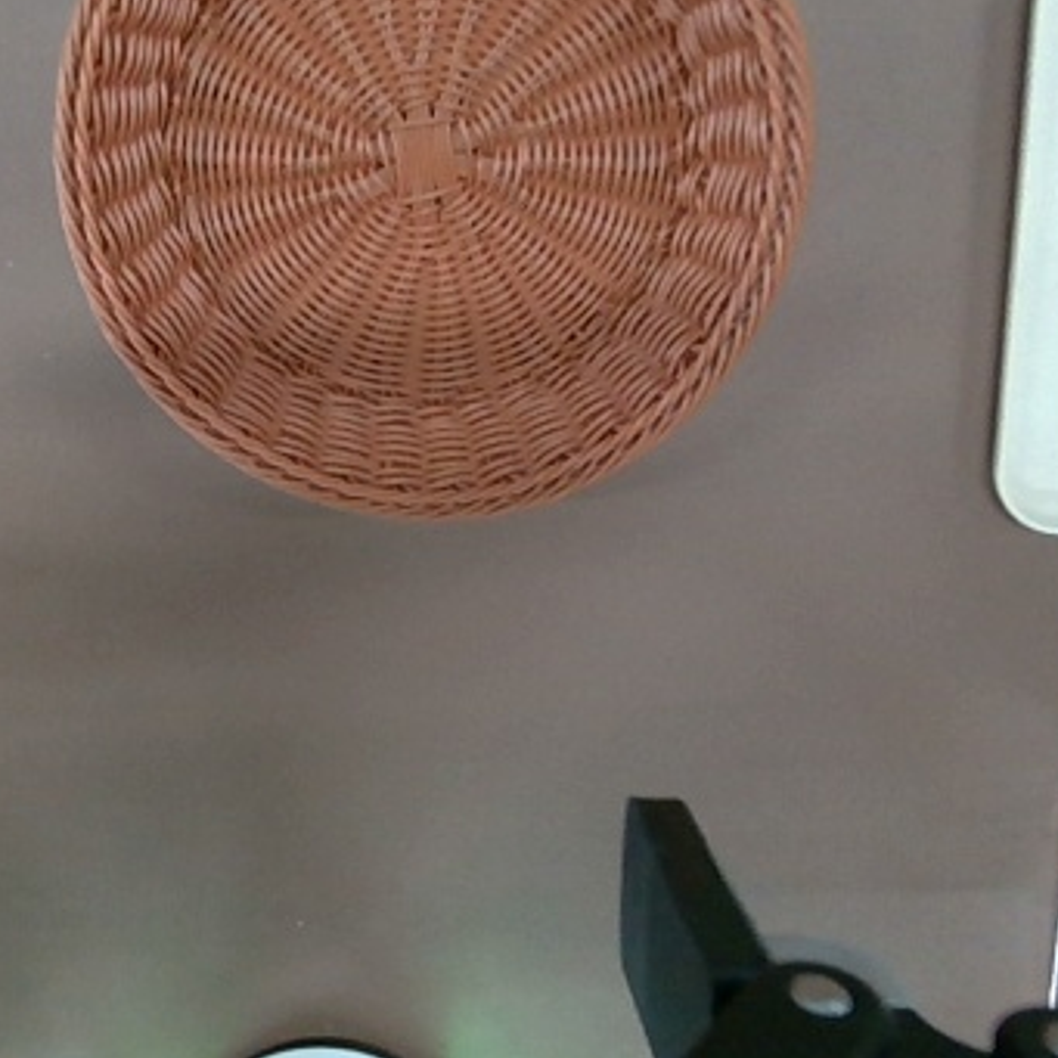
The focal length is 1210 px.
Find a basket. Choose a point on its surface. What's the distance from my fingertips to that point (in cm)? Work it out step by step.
Where the fingertips would meet: at (279, 817), depth ≈ 16.3 cm
Basket: at (432, 91), depth ≈ 49.8 cm
Forward = object depth - fingertip depth = 49.8 - 16.3 = 33.5 cm
Right of the fingertips ≈ 3.9 cm
Down from the fingertips ≈ -19.3 cm
Total distance = √(forward² + right² + down²) = √(33.5² + 3.9² + (-19.3)²) = 38.9 cm
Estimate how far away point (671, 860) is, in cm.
12.9
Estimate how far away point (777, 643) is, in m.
0.584
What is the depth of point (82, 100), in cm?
46.2
